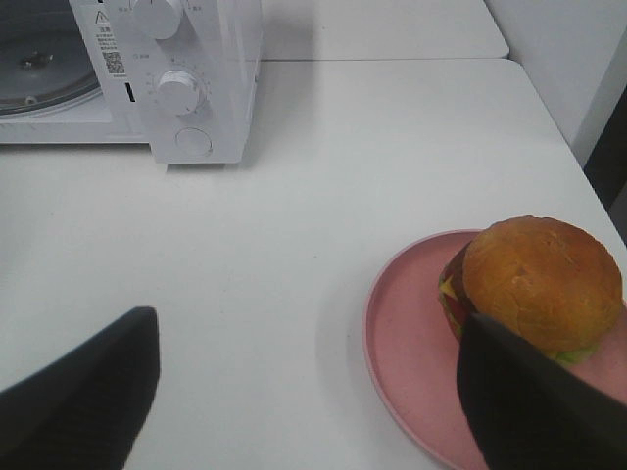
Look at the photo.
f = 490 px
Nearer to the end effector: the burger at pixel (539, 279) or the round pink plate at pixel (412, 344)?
burger
